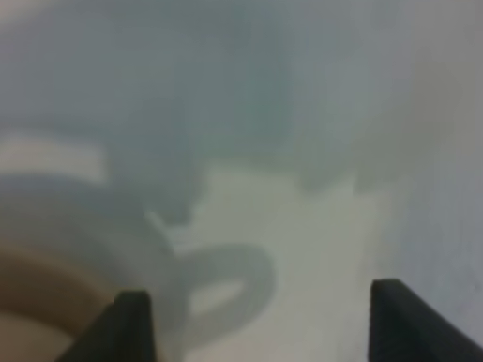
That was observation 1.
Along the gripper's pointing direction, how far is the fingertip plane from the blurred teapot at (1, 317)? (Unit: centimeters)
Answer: approximately 3.2 centimetres
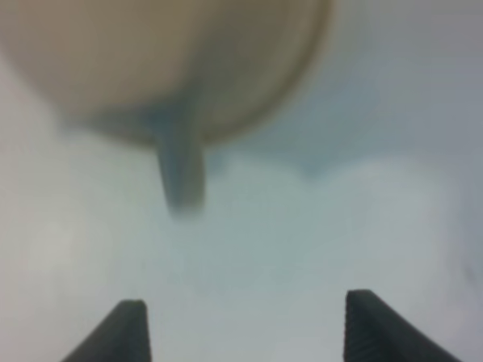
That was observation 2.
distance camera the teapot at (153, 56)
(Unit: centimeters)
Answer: approximately 16.5 centimetres
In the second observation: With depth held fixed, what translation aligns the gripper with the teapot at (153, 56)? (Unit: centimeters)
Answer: 2.8 centimetres left, 5.5 centimetres up
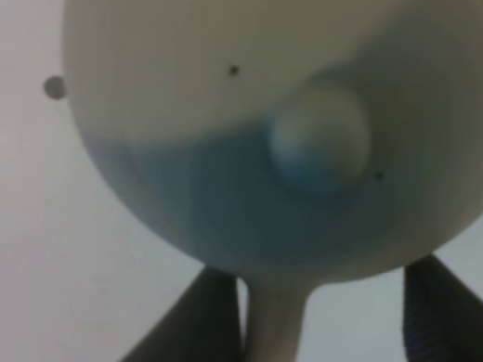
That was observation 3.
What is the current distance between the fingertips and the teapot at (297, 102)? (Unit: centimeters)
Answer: approximately 5.3 centimetres
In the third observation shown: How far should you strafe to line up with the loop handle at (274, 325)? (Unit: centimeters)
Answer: 0.9 centimetres left
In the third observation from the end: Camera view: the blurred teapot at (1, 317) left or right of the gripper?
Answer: left
